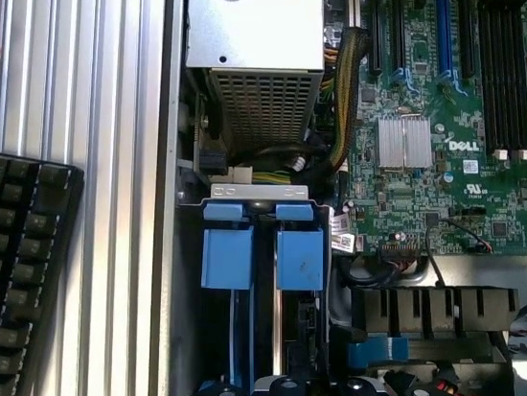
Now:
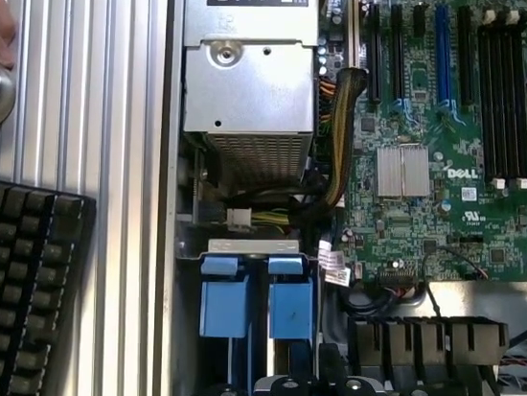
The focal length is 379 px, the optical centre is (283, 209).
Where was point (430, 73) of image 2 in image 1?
[431, 45]
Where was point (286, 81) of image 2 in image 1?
[295, 17]
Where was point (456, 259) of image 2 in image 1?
[459, 232]
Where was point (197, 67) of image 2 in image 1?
[201, 1]
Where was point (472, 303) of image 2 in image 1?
[475, 277]
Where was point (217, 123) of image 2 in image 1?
[222, 59]
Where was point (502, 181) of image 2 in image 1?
[505, 152]
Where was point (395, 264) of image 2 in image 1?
[397, 236]
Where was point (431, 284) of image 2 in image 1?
[434, 257]
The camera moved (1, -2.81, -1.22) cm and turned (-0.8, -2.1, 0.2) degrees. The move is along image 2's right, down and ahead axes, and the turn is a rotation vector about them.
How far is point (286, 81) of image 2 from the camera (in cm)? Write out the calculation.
Same point in image 1: (295, 17)
Lens distortion: small
Without the rotation = (295, 17) rotated by (0.8, 2.1, -0.2) degrees = (308, 10)
Shift in y = 10 - 81 = -71 px
Pixels from centre = 10 - 209 = -199 px
Depth = (focal length · move down - pixels from centre · move ahead) / shift = (379 · (-2.81) - (-199) · (-1.22)) / (-71) = (-1064.99 - 242.78) / (-71) = -1307.77 / (-71) = 18.4 cm
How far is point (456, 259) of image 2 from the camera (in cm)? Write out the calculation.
Same point in image 1: (459, 232)
Lens distortion: small
Without the rotation = (459, 232) rotated by (0.8, 2.1, -0.2) degrees = (476, 226)
Shift in y = 226 - 259 = -33 px
Pixels from centre = 226 - 209 = 17 px
Depth = (focal length · move down - pixels from centre · move ahead) / shift = (379 · (-2.81) - 17 · (-1.22)) / (-33) = (-1064.99 - (-20.74)) / (-33) = -1044.25 / (-33) = 31.6 cm
